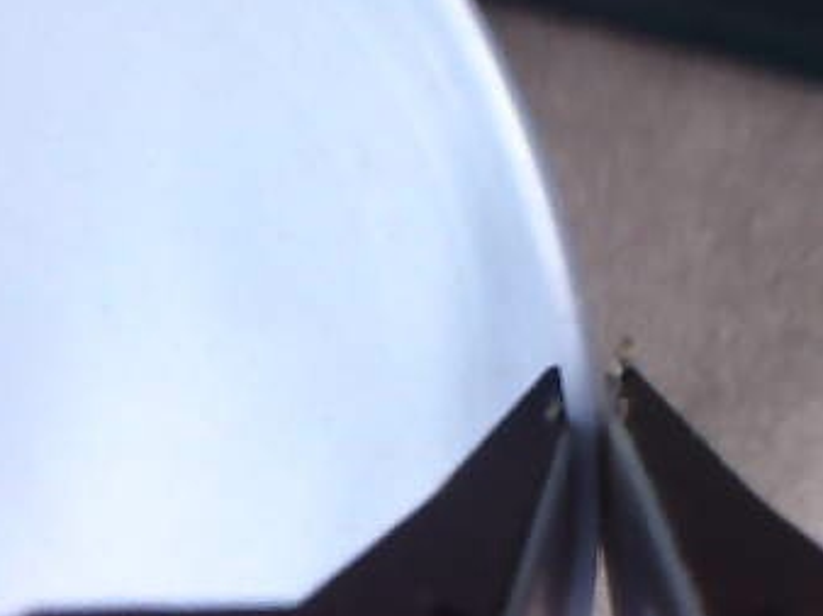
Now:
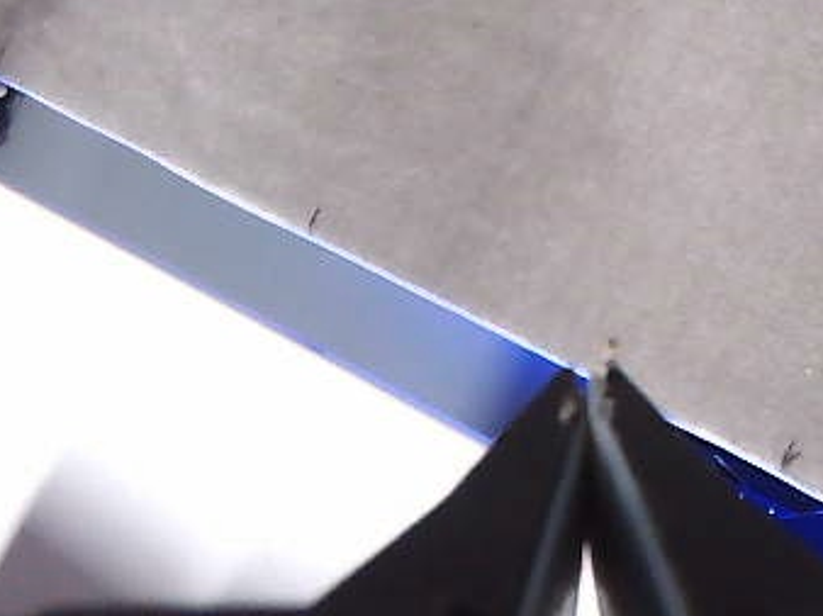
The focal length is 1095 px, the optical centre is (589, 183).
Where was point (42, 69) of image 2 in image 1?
out of view
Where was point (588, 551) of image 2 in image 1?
on the gripper
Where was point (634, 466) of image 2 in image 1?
on the gripper
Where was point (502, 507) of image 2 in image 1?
on the gripper
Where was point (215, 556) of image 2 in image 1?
out of view
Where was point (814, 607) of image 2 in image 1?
on the gripper
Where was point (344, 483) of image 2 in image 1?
out of view
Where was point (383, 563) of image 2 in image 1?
on the gripper
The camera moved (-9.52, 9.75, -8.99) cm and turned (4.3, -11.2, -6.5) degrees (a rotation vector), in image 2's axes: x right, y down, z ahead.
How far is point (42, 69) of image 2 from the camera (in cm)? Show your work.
Same point in image 1: out of view, so can't triangulate
Depth ~ 54.7 cm
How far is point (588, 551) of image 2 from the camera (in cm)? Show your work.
Same point in image 1: it moves with the camera, so can't triangulate
Depth ~ 11.9 cm
